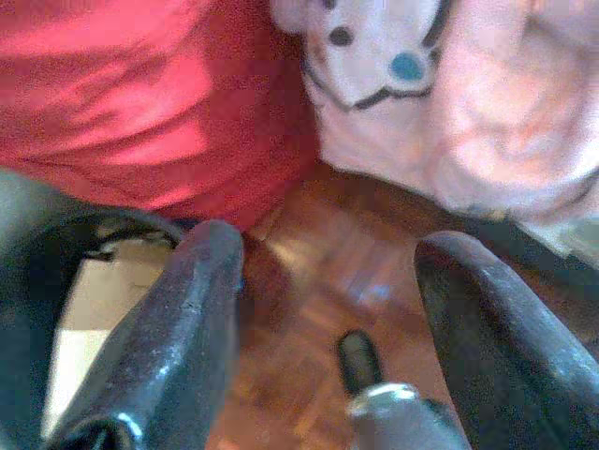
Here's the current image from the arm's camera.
1. The dark basket at column 38, row 244 further away than the wooden floor at column 337, row 281? Write 1 for yes and 0 for no.
0
2. The spot at pixel column 488, row 152 closer than 0.7m to the lens? Write 1 for yes and 0 for no.
1
3. Range to the spot at pixel column 361, row 223? Give it in m. Round it.
0.67
4. I need to know which of the spot at pixel column 286, row 227 and the spot at pixel column 465, row 383 is farther from the camera.
spot at pixel column 286, row 227
5. From the camera's point of view, how much farther is the spot at pixel column 285, row 402 than the spot at pixel column 516, row 159? Give it in m. Round it.
0.37
6. Say the depth of the spot at pixel column 21, row 46. Give it in m. Round it.
0.17
7. Estimate how far the spot at pixel column 465, row 383 lies from the wooden floor at column 337, row 281 in the physical scene. Give it in m. Round it.
0.59
